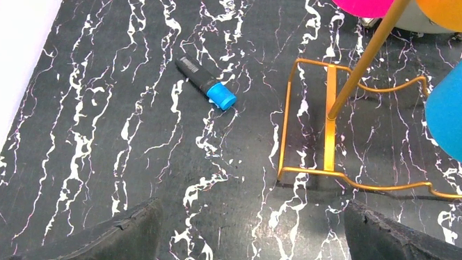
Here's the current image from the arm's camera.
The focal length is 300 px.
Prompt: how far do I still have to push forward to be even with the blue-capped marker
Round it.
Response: The blue-capped marker lies ahead of the gripper tips, along the gripper axis, by 10 in.

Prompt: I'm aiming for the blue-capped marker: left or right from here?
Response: For alignment with the blue-capped marker, the direction of travel is left.

